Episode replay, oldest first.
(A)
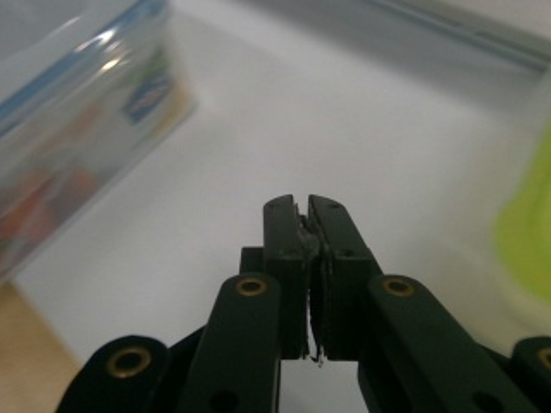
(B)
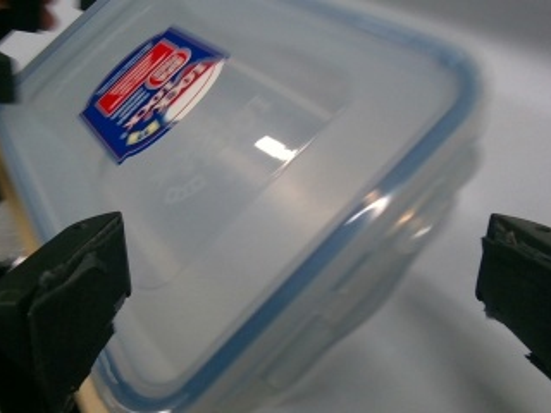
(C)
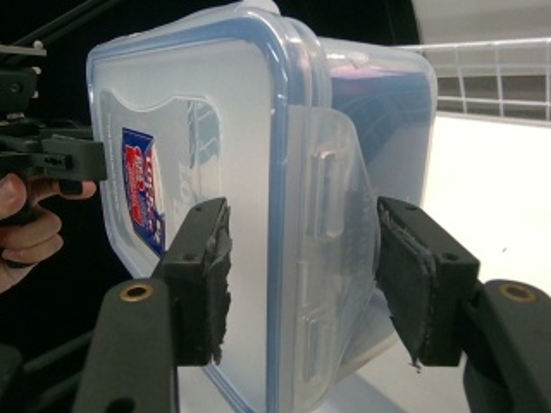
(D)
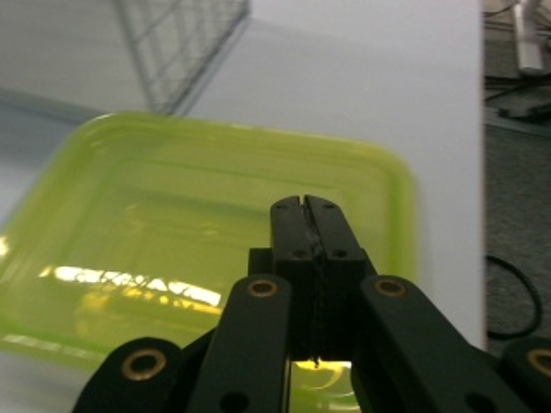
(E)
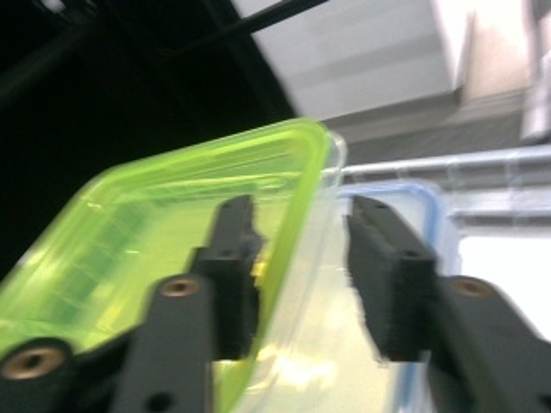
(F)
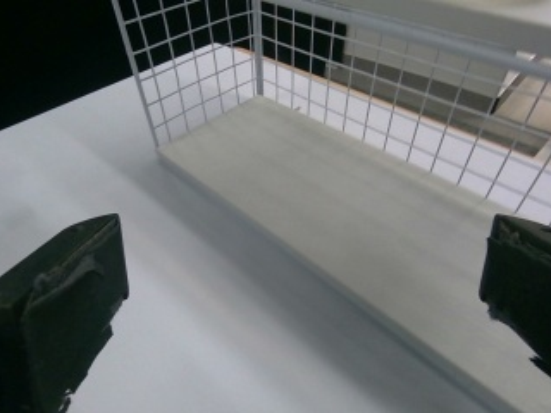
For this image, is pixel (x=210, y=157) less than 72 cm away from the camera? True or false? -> true
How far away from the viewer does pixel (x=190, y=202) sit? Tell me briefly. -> Close to 35.1 cm.
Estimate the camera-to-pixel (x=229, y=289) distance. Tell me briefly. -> 28.4 cm from the camera.
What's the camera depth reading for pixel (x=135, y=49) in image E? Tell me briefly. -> I'd say 118.5 cm.
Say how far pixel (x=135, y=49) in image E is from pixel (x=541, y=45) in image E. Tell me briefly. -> 146.4 cm or so.
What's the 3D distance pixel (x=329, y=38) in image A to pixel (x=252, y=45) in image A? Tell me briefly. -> Around 4.6 cm.
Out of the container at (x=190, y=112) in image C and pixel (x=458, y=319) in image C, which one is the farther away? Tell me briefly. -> The container at (x=190, y=112) in image C is farther.
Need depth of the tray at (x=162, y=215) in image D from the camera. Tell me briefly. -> The depth is 20.0 cm.
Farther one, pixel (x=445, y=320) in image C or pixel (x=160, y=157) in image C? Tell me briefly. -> Pixel (x=160, y=157) in image C is more distant.
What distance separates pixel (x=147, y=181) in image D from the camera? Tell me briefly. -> 21.1 cm or so.
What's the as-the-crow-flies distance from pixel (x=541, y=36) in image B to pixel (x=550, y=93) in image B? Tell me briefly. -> Best guess: 3.2 cm.
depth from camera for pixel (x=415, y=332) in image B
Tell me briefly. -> Approximately 13.3 cm.
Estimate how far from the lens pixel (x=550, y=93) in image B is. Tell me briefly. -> I'd estimate 15.3 cm.
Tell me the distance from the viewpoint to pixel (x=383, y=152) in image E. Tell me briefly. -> It's 159.4 cm away.
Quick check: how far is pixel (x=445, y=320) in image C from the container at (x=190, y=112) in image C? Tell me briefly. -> It's about 10.0 cm.
